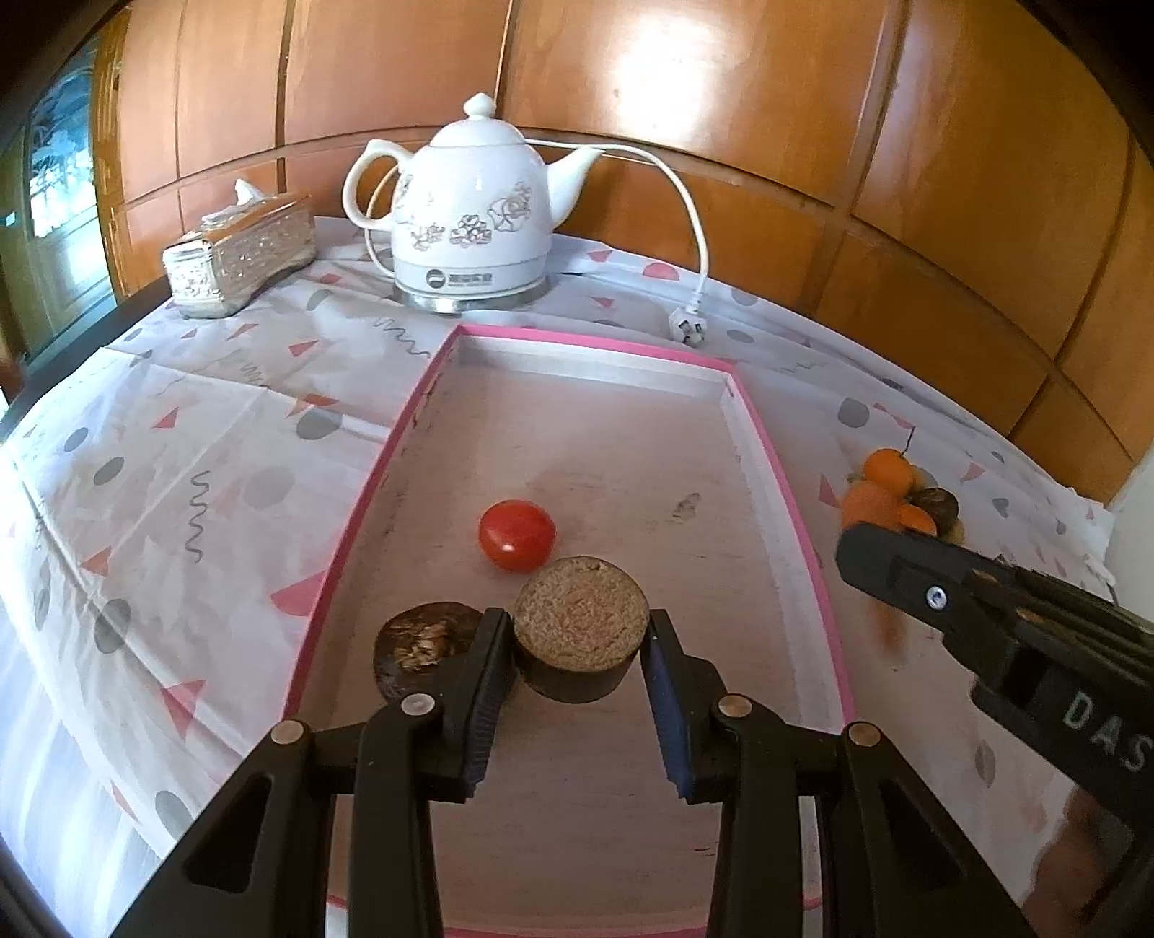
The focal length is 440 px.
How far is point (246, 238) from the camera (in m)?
0.305
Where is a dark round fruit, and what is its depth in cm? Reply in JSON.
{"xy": [430, 633], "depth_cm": 12.8}
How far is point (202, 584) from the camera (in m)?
0.149
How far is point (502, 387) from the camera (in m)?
0.266
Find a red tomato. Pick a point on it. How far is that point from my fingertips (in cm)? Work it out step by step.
Where the fingertips would meet: at (572, 617), depth: about 13.1 cm
Red tomato: at (514, 532), depth: about 16.8 cm
Forward = object depth - fingertip depth = 16.8 - 13.1 = 3.7 cm
Right of the fingertips: about -2.2 cm
Down from the fingertips: about -2.3 cm
Total distance = sqrt(forward^2 + right^2 + down^2) = sqrt(3.7^2 + (-2.2)^2 + (-2.3)^2) = 4.9 cm
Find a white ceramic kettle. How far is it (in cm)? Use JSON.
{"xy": [478, 206], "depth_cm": 28.2}
